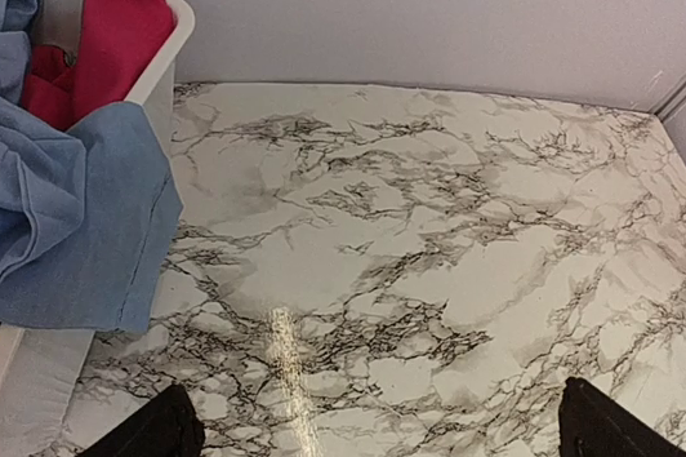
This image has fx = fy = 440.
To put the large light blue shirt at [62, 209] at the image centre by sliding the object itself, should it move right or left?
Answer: right
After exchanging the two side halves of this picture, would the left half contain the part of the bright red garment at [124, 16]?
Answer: no
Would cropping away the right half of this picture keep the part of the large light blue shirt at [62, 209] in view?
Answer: yes
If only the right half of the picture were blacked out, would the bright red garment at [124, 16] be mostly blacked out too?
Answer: no
